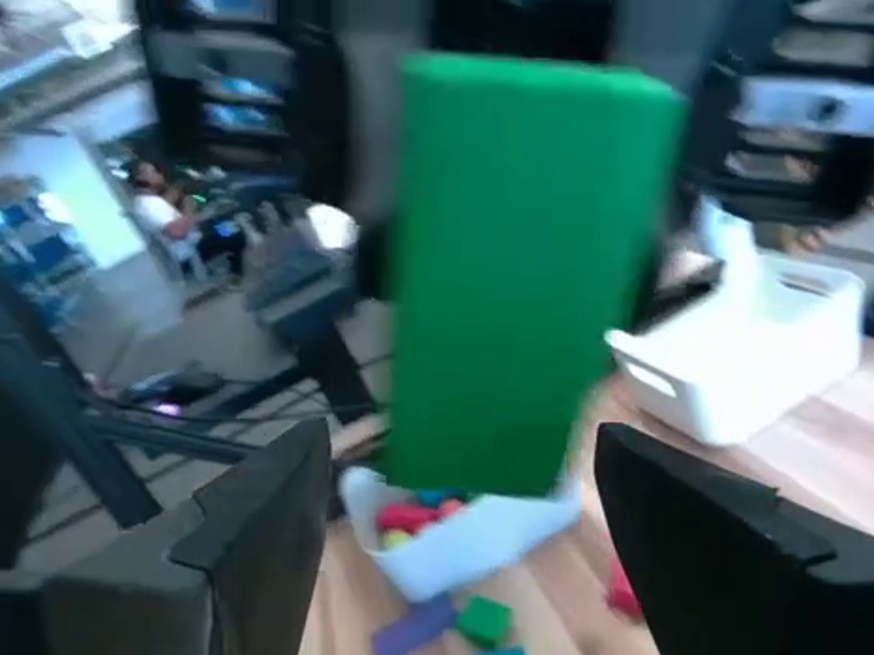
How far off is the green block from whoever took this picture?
3 inches

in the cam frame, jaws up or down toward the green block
Up

